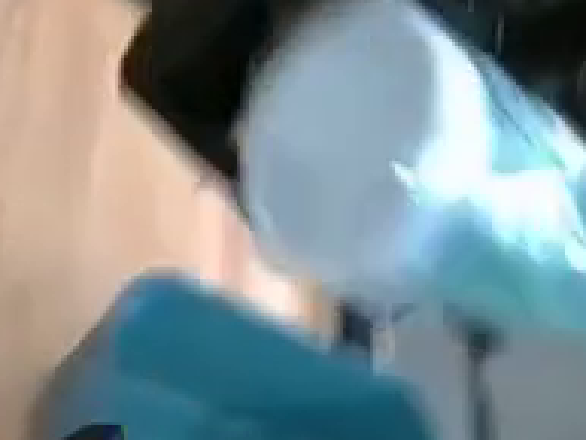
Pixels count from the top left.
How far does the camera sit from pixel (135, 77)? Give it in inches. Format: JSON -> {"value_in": 9.0}
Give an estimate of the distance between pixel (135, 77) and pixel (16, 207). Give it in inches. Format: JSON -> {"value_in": 10.9}
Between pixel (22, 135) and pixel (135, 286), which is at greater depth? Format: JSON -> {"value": "pixel (22, 135)"}
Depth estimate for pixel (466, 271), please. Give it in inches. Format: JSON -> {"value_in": 4.4}
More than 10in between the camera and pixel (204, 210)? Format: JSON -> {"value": true}
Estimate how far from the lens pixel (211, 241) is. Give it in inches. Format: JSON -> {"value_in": 22.6}
